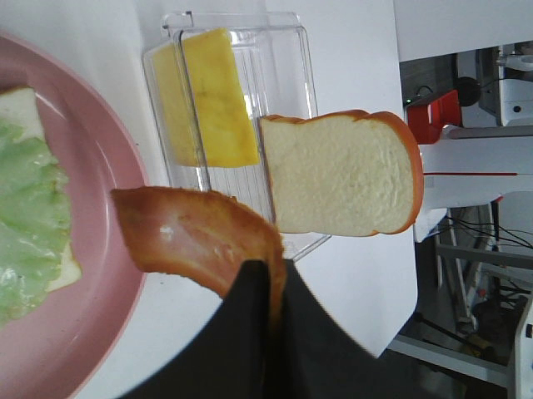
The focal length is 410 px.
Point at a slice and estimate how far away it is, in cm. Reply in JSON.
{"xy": [345, 169], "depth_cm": 32.5}
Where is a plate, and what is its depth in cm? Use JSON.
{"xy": [52, 349], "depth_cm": 23.6}
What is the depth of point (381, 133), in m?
0.302
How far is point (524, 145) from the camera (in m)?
1.327
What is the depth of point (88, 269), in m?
0.251
